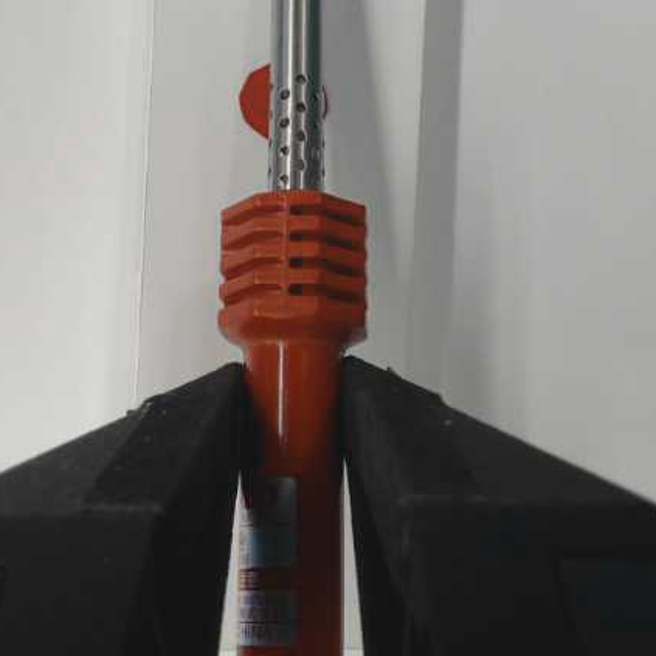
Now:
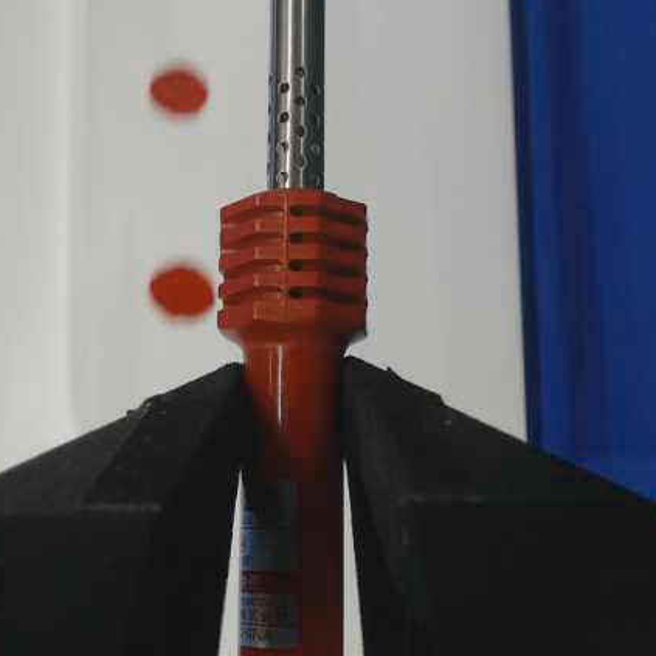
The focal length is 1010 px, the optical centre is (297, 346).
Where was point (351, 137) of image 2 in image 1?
[505, 154]
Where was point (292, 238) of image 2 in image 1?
moved
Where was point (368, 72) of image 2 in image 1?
[534, 58]
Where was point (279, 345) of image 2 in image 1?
moved
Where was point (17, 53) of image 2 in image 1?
[28, 13]
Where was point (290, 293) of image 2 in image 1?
moved
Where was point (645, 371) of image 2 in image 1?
out of view
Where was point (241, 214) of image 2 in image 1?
on the gripper
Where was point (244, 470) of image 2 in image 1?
on the gripper
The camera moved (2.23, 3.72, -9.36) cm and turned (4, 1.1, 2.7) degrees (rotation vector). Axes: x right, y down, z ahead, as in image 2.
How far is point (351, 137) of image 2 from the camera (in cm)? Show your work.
In image 1: (505, 154)
Lens distortion: small
Corrected for the turn = (505, 154) rotated by (-4, -1.1, -2.7) degrees = (475, 218)
Disparity in x = 475 - 351 = 124 px
Pixels from centre = 475 - 297 = 178 px
Depth = (focal length * move right - pixels from centre * move ahead) / disparity = (1010 * 2.23 - 178 * (-9.36)) / 124 = (2252.3 - (-1666.08)) / 124 = 3918.38 / 124 = 31.6 cm
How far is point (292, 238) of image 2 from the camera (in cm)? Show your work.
In image 1: it moved, so can't triangulate
Estimated depth ≈ 15.4 cm
